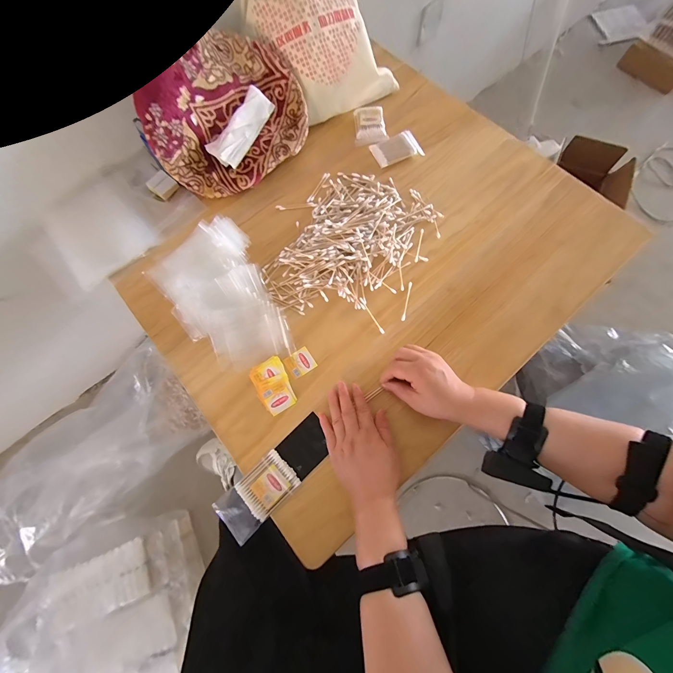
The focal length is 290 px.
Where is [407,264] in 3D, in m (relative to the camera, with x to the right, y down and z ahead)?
(0.123, -0.125, 0.510)

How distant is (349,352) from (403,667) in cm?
34.7

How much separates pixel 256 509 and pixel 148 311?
0.374 metres

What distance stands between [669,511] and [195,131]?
2.616ft

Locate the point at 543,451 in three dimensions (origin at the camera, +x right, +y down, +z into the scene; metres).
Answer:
(0.241, 0.133, 0.342)

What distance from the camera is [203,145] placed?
1.718 ft

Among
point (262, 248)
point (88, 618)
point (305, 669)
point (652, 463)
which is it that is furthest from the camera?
point (88, 618)

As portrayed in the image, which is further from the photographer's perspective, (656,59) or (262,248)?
(656,59)

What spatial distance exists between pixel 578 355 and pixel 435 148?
0.676m

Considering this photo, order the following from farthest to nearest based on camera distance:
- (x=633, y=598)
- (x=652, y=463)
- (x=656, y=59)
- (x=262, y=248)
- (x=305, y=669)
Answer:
(x=656, y=59), (x=262, y=248), (x=305, y=669), (x=652, y=463), (x=633, y=598)

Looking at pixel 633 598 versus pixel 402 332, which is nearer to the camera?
pixel 633 598

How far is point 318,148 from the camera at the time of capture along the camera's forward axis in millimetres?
587

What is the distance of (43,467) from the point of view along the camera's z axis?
69.7 cm

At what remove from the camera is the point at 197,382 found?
459mm

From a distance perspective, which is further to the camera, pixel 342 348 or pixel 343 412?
pixel 342 348

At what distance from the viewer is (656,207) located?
1.106 m

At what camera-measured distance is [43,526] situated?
0.664 meters

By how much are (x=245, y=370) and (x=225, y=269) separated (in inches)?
6.85

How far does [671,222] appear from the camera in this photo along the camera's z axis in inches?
42.76

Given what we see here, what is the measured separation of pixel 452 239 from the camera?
527 mm

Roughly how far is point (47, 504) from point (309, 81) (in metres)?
1.079

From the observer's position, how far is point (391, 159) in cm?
56.5

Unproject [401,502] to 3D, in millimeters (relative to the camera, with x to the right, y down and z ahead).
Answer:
(184, 467, 828)
